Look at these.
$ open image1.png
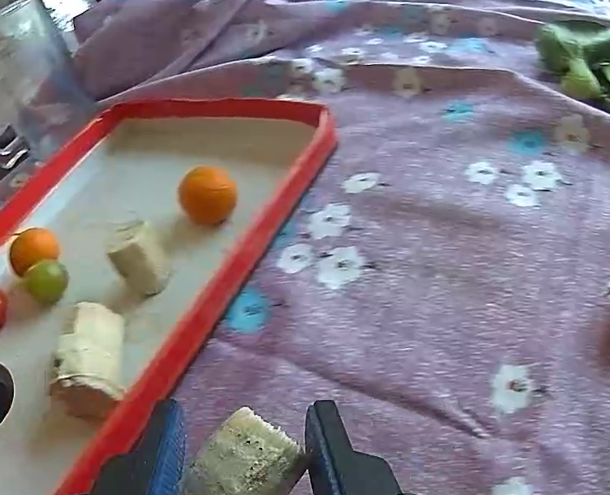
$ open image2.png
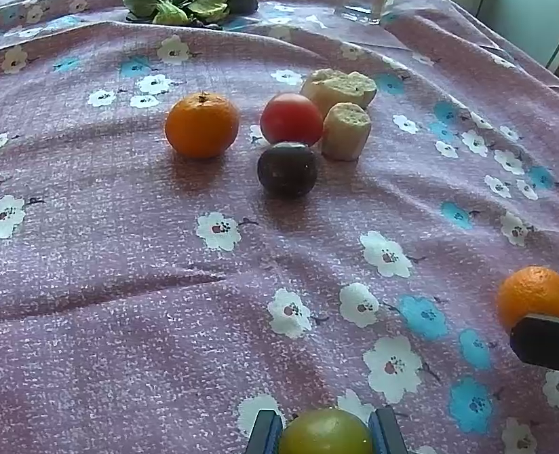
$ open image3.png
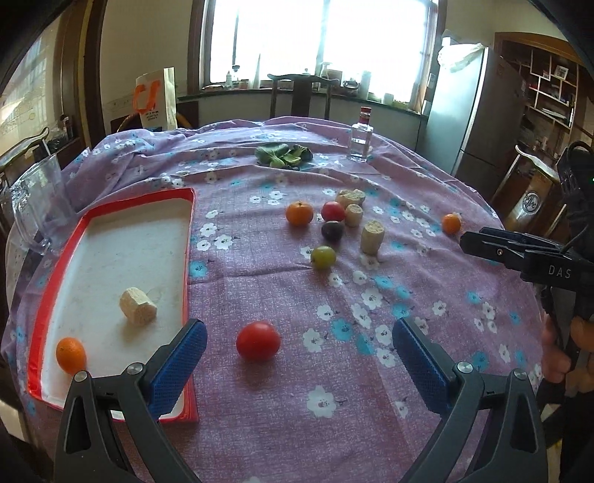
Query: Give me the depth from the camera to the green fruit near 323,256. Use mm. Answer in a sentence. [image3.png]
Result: Judging by eye, the green fruit near 323,256 is 241 mm from the camera.
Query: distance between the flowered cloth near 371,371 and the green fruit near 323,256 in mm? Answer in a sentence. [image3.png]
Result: The Euclidean distance from the flowered cloth near 371,371 to the green fruit near 323,256 measures 126 mm.
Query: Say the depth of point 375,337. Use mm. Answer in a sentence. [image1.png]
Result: Seen from the camera, point 375,337 lies at a depth of 217 mm.
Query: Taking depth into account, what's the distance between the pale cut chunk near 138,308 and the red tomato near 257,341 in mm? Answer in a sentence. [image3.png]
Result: The Euclidean distance from the pale cut chunk near 138,308 to the red tomato near 257,341 measures 114 mm.
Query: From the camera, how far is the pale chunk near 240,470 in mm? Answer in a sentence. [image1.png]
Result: Seen from the camera, the pale chunk near 240,470 lies at a depth of 104 mm.
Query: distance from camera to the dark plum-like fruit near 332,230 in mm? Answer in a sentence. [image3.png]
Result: The estimated depth of the dark plum-like fruit near 332,230 from the camera is 279 mm.
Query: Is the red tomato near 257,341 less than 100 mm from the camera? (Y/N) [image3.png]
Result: N
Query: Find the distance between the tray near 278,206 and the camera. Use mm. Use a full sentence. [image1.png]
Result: The camera's distance to the tray near 278,206 comes out to 259 mm.
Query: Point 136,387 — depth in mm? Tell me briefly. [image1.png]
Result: The camera sees point 136,387 at a depth of 188 mm.
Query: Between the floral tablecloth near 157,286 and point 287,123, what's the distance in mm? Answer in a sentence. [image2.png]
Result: Going straight from the floral tablecloth near 157,286 to point 287,123 covers 106 mm.
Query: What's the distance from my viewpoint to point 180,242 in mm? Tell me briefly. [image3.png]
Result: The depth of point 180,242 is 260 mm.
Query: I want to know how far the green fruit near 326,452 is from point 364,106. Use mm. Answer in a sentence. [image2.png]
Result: The Euclidean distance from the green fruit near 326,452 to point 364,106 measures 234 mm.
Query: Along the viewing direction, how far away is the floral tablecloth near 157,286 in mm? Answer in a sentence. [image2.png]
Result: The estimated depth of the floral tablecloth near 157,286 from the camera is 154 mm.
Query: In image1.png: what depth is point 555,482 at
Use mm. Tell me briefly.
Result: The camera's distance to point 555,482 comes out to 153 mm.
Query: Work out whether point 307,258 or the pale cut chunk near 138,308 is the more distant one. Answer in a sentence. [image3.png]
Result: Of point 307,258 and the pale cut chunk near 138,308, the more remote from the camera is point 307,258.
